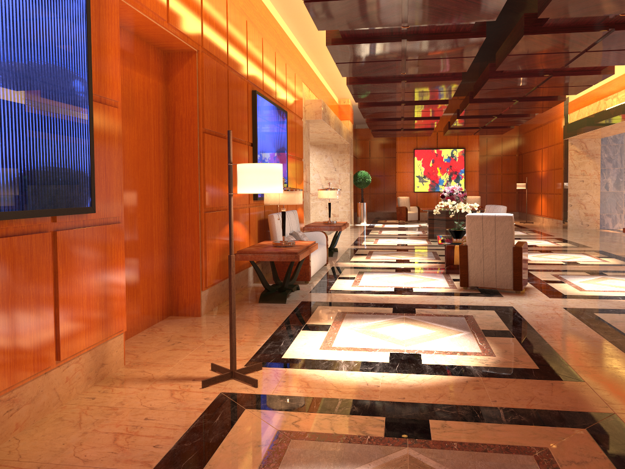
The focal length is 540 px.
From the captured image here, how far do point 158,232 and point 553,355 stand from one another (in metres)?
3.61

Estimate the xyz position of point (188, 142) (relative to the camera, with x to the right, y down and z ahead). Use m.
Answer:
(-1.23, -0.70, 5.37)

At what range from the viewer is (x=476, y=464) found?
2.48m

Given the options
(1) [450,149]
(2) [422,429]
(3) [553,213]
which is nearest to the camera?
(2) [422,429]

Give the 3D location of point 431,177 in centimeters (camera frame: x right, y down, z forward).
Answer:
(474, -141, 2158)

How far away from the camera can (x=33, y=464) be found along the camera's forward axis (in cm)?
251

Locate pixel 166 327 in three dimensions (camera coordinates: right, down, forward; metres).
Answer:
(-1.36, 1.06, 5.02)

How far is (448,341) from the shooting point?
4486 mm

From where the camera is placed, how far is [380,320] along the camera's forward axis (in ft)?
17.1

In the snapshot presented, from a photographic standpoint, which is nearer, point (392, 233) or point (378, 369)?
point (378, 369)

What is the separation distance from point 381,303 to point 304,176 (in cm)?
571

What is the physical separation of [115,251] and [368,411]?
6.52 feet

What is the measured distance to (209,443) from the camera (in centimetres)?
270

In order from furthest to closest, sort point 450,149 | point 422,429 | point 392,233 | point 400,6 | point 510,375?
point 450,149 > point 392,233 > point 400,6 > point 510,375 > point 422,429

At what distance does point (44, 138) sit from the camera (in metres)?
2.90

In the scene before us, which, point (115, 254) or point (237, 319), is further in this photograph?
point (237, 319)

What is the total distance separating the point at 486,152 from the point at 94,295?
72.4 feet

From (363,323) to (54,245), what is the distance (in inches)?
115

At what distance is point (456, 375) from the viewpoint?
3651 mm

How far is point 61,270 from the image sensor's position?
10.3ft

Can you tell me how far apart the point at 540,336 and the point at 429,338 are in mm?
952

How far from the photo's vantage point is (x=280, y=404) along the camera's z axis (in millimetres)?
3188

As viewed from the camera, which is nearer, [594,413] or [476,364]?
[594,413]
